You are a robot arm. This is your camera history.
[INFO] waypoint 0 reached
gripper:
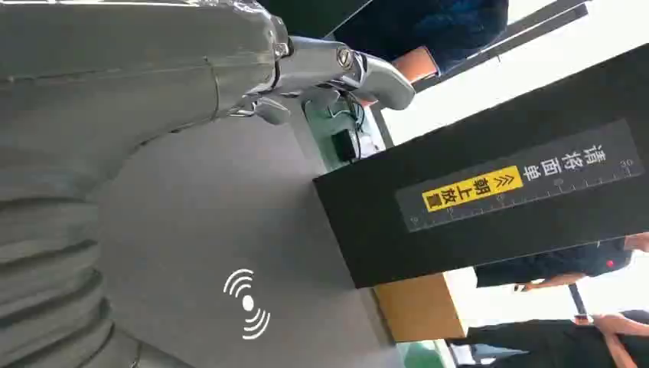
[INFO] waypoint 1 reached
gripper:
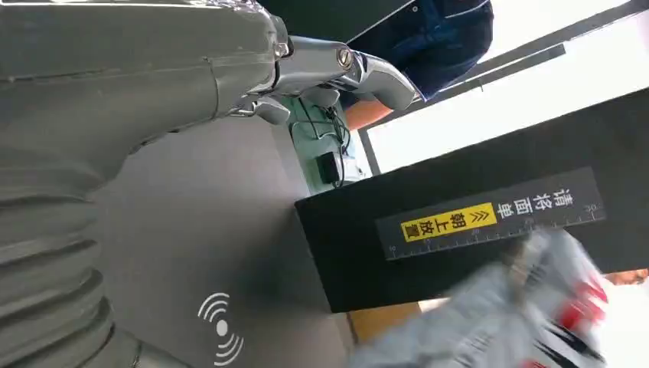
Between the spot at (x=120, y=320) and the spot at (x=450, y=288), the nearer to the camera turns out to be the spot at (x=120, y=320).
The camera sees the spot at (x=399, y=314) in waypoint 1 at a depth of 456 mm.
